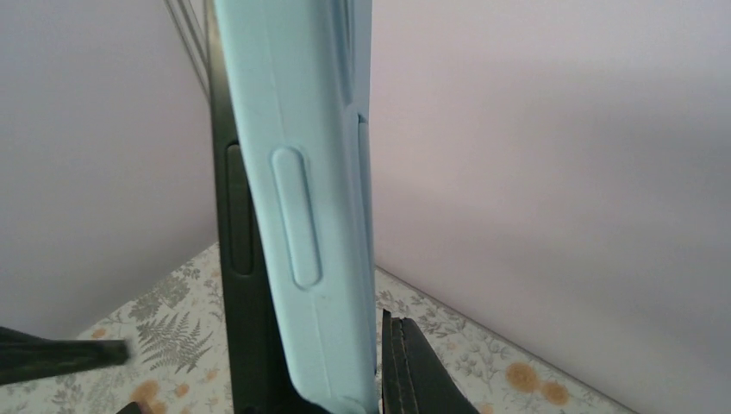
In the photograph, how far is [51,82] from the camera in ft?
1.751

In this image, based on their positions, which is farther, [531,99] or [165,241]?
[165,241]

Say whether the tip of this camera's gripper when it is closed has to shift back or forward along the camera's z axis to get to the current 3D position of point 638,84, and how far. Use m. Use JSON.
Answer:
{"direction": "forward", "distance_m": 0.157}

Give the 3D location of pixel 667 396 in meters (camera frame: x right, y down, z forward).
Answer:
(0.316, 0.196, 0.386)

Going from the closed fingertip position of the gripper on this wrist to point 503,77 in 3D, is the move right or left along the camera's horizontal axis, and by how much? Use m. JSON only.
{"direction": "right", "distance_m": 0.115}

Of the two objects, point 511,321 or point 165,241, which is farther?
point 165,241

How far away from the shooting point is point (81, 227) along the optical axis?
625 mm

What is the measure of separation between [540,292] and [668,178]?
7.79 inches

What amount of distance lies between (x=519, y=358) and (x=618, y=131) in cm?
33.8

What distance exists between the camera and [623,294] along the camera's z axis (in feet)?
1.157

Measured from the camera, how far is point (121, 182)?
0.647 metres

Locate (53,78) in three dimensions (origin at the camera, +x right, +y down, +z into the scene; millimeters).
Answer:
(-457, -191, 533)

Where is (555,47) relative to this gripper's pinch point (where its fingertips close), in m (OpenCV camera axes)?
(0.140, -0.156, 0.181)

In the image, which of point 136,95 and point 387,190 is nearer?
point 387,190

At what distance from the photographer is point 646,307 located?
34.4 centimetres

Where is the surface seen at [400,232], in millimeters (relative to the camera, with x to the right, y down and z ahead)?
(50, 33, 555)

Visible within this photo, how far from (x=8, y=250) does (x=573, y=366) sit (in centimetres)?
83.0

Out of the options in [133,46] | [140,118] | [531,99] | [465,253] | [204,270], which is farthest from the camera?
[204,270]

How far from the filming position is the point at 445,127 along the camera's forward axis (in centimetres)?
38.8

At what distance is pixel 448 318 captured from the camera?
55.6cm

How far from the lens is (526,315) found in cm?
46.9

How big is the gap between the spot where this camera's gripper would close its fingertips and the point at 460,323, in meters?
0.491

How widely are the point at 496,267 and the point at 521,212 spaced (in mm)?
102

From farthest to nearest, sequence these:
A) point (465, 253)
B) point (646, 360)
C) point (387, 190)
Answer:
point (387, 190), point (465, 253), point (646, 360)

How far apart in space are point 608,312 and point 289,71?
442mm

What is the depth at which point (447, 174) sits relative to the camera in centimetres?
42.5

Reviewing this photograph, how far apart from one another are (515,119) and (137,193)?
65.4cm
